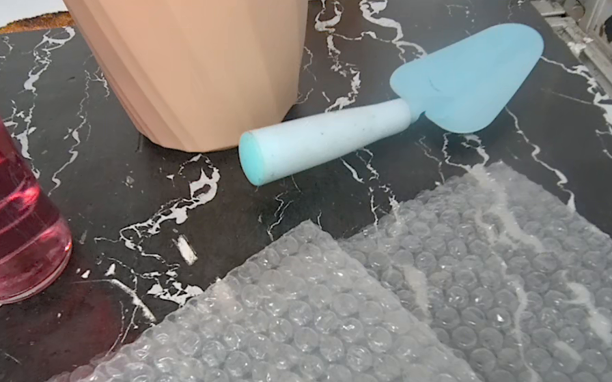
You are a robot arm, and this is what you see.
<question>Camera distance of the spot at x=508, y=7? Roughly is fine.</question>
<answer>38 cm.</answer>
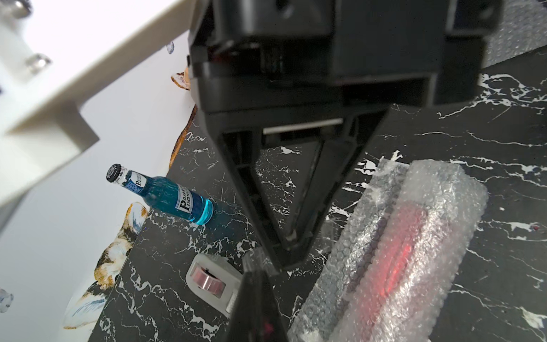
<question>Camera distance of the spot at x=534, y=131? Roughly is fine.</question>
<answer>31 cm.</answer>
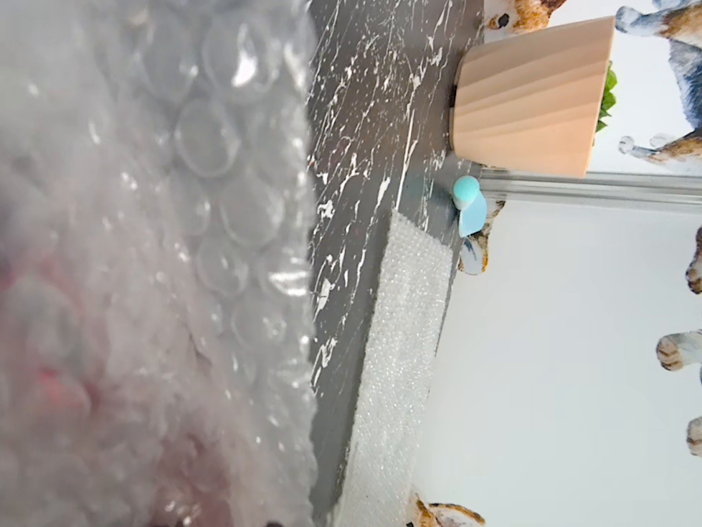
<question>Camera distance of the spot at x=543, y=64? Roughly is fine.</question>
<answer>50 cm.</answer>
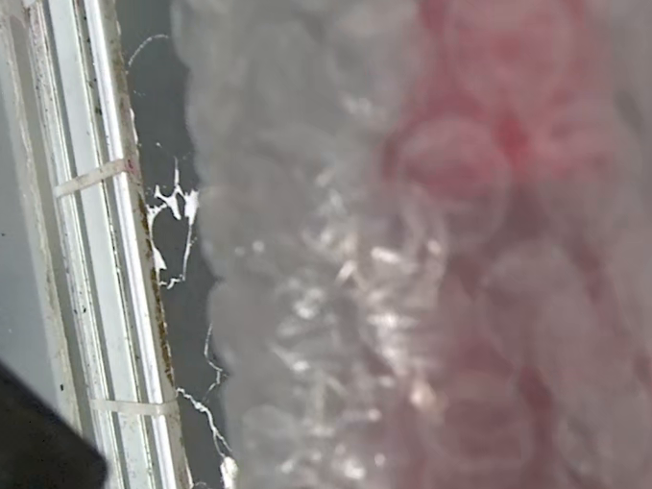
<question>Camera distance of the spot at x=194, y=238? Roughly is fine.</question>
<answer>20 cm.</answer>
